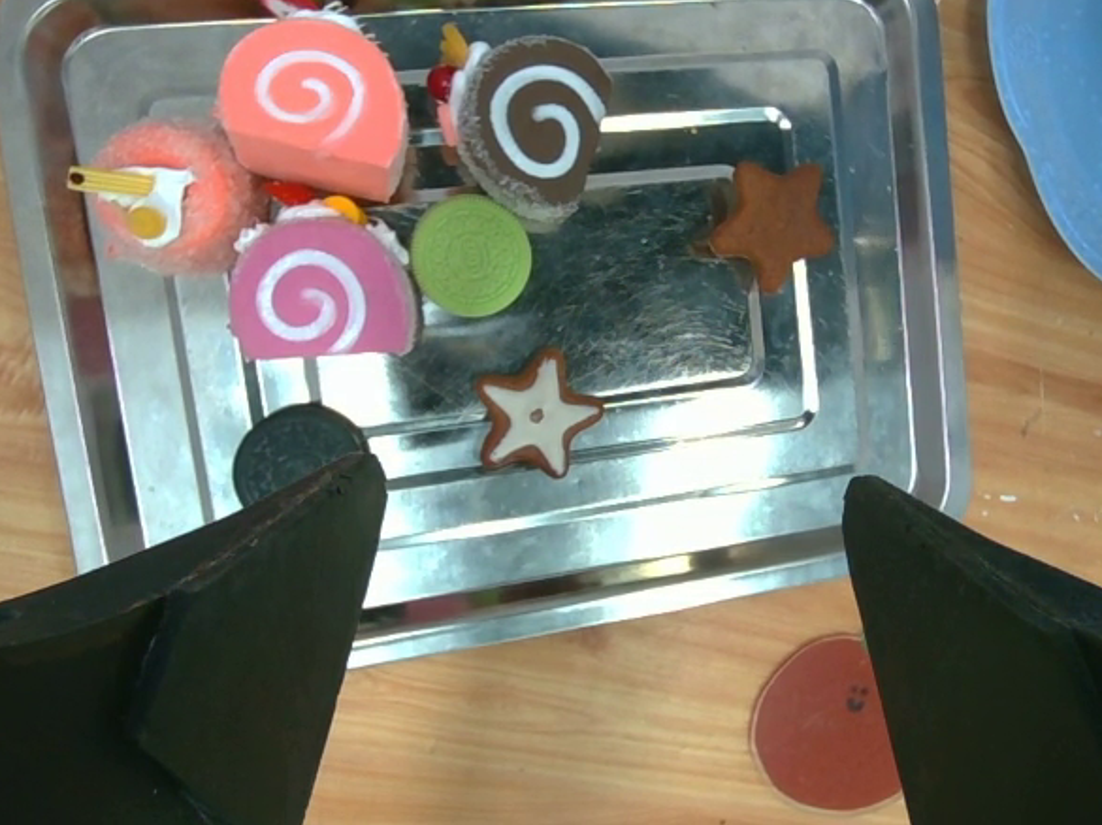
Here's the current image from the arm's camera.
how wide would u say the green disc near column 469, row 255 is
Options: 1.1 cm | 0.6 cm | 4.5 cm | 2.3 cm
4.5 cm
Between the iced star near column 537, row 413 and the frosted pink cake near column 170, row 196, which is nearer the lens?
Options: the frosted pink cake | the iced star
the frosted pink cake
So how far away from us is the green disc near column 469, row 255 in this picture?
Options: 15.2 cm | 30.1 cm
30.1 cm
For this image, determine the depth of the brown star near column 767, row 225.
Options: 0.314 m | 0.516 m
0.314 m
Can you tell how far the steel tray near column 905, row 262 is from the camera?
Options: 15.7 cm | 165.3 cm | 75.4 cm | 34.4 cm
34.4 cm
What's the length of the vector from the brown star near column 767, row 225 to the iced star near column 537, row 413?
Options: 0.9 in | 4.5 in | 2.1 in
4.5 in
